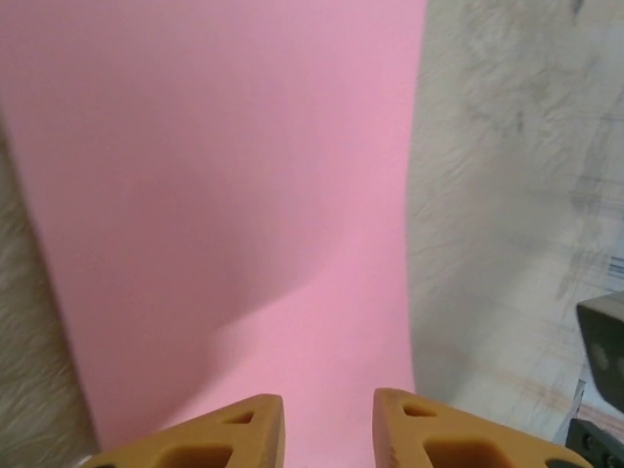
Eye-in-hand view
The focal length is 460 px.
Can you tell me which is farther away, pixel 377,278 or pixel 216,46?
pixel 377,278
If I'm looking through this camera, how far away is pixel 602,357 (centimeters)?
17.3cm
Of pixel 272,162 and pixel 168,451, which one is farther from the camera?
pixel 272,162
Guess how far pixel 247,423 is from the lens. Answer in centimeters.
7.7cm
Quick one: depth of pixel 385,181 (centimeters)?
13.8cm
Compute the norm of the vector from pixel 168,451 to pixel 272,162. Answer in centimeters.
6.1cm
